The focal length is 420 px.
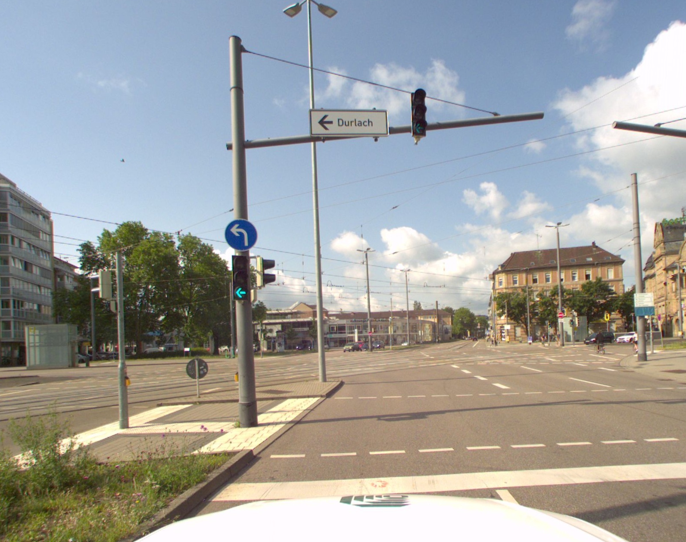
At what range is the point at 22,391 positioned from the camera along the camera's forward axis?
1776 centimetres

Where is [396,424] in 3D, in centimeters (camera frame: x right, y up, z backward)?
(102, -284, -750)

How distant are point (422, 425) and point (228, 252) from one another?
487 centimetres

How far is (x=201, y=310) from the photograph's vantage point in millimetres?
68275

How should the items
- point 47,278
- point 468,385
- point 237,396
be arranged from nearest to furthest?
point 237,396, point 468,385, point 47,278

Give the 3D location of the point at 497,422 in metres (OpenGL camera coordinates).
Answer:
(2.88, -2.75, -7.25)

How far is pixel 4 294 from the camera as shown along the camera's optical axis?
5566 centimetres

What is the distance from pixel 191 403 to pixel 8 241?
195 ft

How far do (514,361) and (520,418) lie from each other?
1829 centimetres

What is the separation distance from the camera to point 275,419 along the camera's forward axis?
8.24 metres

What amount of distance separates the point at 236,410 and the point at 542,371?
1456 cm

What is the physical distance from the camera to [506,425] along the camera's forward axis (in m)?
6.98

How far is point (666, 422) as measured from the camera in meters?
6.80

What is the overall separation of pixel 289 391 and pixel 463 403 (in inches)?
204

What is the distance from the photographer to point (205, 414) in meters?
9.40

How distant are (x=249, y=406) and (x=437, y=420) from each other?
4.95m

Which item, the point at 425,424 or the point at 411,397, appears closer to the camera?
the point at 425,424

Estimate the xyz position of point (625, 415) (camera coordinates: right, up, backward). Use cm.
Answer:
(554, -276, -754)

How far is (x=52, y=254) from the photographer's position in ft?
235

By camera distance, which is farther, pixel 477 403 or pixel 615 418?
pixel 477 403

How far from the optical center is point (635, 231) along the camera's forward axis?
75.8 feet

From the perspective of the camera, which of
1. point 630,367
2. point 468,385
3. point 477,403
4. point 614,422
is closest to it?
point 614,422

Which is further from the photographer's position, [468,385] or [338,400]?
[468,385]
